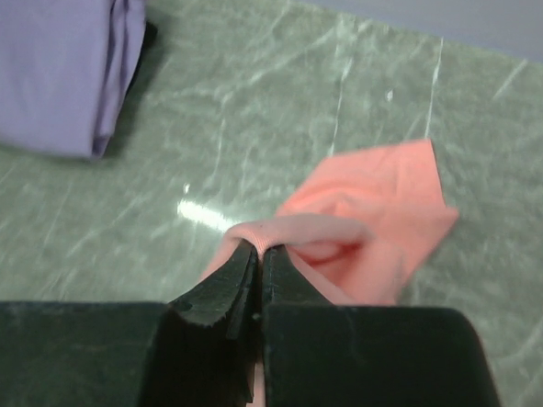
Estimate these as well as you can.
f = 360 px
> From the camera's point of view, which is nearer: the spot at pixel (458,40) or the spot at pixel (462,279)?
the spot at pixel (462,279)
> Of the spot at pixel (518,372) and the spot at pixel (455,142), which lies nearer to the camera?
the spot at pixel (518,372)
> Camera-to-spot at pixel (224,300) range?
7.9 centimeters
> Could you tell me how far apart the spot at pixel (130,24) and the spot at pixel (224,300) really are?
43.0 centimeters
